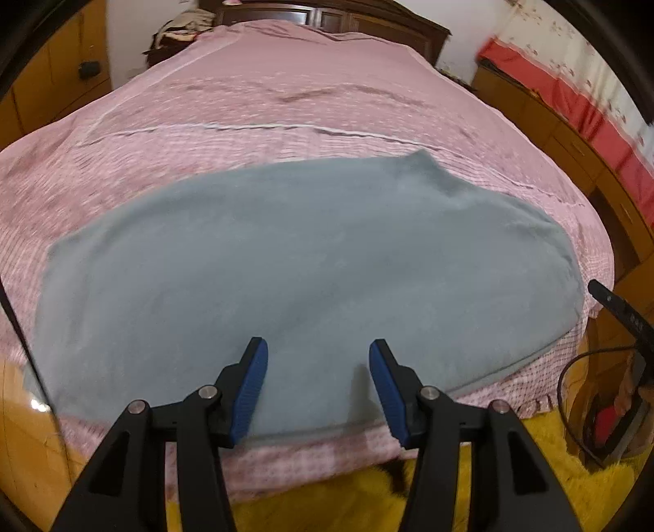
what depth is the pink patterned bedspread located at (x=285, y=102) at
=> ~0.264 m
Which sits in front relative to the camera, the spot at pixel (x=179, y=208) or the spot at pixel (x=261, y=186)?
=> the spot at pixel (x=179, y=208)
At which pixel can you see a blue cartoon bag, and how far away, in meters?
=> I don't see the blue cartoon bag anywhere in the frame.
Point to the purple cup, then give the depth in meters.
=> I don't see the purple cup anywhere in the frame.
